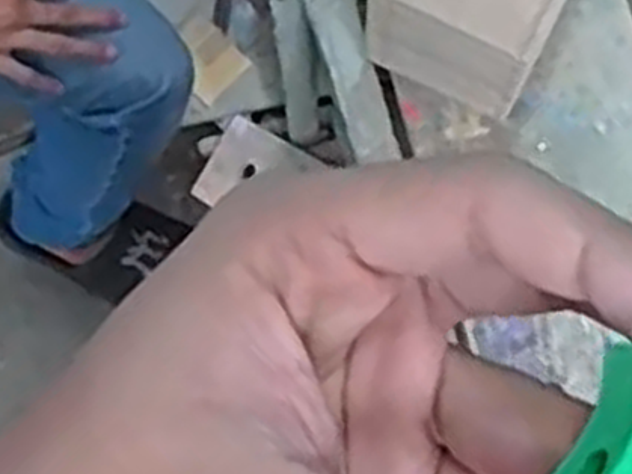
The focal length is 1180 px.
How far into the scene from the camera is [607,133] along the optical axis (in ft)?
2.603

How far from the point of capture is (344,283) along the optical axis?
0.634 feet

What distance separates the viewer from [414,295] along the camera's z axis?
205mm

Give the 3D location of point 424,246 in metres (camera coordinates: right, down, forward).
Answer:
(0.017, 0.002, 0.182)

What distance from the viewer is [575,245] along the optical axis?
0.167 meters

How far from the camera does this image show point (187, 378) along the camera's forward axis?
0.191 m

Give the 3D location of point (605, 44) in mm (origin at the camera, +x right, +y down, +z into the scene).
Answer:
(203, -135, 816)

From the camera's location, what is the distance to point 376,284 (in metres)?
0.196

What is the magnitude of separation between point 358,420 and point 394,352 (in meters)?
0.015

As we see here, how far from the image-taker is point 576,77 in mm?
805

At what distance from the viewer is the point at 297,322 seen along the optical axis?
19.5cm

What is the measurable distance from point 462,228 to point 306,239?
0.027m

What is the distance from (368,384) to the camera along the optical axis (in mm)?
207

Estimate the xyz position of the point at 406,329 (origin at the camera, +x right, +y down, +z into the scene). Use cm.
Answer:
(1.6, 1.6, 20.5)
